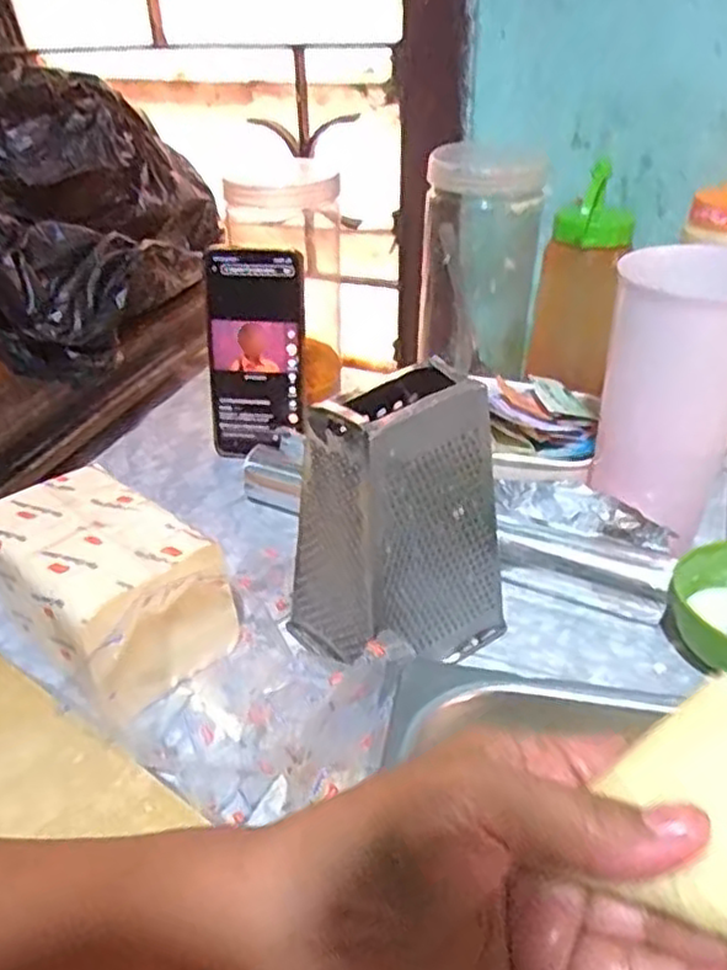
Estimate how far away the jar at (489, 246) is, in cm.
64.0
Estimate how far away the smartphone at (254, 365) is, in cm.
60.7
